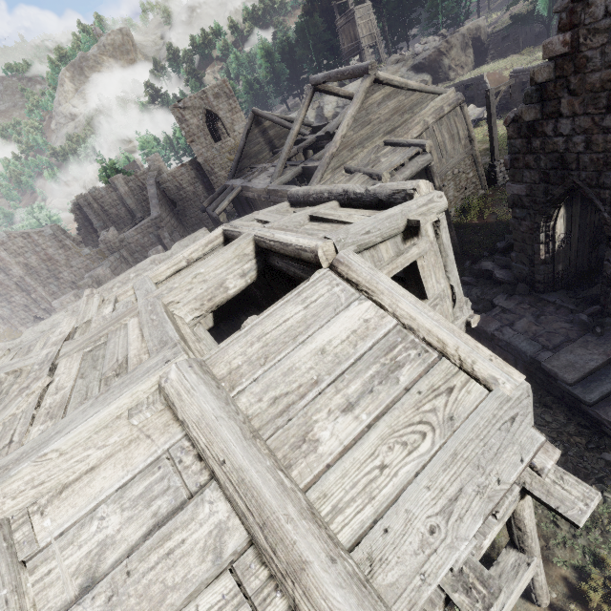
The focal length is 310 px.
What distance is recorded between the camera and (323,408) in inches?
124

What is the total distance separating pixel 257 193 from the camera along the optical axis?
18172 millimetres

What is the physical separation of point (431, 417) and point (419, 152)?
11959mm

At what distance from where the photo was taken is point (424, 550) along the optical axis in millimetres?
2428

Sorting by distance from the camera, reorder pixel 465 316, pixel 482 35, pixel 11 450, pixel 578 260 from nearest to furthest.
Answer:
pixel 11 450, pixel 465 316, pixel 578 260, pixel 482 35

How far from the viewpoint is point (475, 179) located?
54.2 feet

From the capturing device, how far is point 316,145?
2186 cm

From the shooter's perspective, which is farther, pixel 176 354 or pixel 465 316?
pixel 465 316

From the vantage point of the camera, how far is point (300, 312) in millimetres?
3773

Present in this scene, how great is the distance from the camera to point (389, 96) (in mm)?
12867

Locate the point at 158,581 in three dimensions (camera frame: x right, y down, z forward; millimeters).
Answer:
(-1179, 2209, 2441)

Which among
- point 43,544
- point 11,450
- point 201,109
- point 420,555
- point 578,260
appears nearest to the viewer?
point 420,555

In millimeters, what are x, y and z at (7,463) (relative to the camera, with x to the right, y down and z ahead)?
(-2970, 1573, 3041)

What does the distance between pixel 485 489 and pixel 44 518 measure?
4.00 metres

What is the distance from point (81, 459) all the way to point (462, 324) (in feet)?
21.6

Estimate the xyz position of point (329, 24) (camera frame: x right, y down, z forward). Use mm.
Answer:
(3837, -44319, 48156)

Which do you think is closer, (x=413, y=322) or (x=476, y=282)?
(x=413, y=322)

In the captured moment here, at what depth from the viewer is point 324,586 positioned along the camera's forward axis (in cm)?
214

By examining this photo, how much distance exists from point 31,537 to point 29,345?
4.88 metres

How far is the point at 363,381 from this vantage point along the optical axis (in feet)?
10.6

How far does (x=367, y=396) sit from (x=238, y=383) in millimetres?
1397

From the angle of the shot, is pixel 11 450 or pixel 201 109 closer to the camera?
pixel 11 450

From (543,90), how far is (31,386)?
11.8 m
